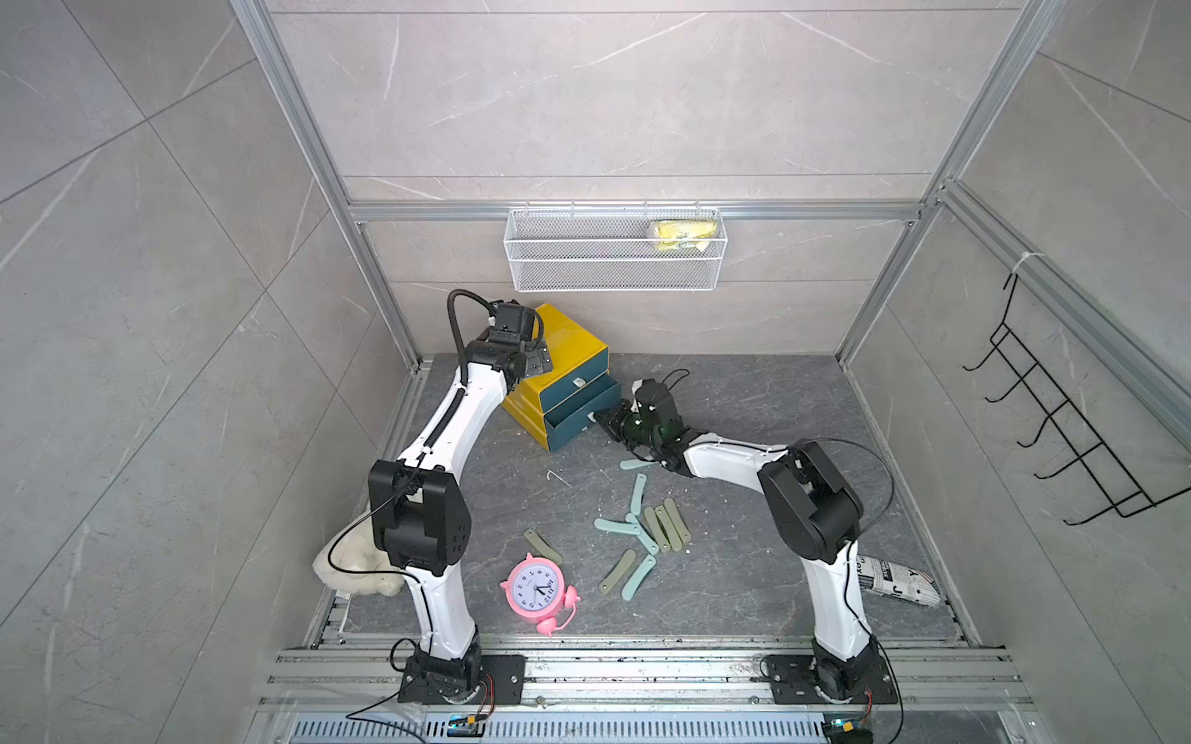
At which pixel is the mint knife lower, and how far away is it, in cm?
(630, 589), 84.4 cm
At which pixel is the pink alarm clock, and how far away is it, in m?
(536, 588), 0.822 m
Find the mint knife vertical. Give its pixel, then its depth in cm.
(637, 497), 96.0 cm
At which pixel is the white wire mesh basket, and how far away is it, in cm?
(647, 249), 91.2 cm
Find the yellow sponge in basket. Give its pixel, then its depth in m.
(671, 235), 0.865 m
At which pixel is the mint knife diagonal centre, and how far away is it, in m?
(647, 544), 0.897 m
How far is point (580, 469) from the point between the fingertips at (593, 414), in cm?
13.6
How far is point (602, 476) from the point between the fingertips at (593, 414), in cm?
14.5
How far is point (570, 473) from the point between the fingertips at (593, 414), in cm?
14.9
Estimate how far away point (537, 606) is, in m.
0.80
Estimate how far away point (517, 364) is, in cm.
65.9
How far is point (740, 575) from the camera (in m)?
0.87
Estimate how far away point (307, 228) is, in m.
0.85
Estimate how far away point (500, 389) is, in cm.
62.7
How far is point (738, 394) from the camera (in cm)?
115.7
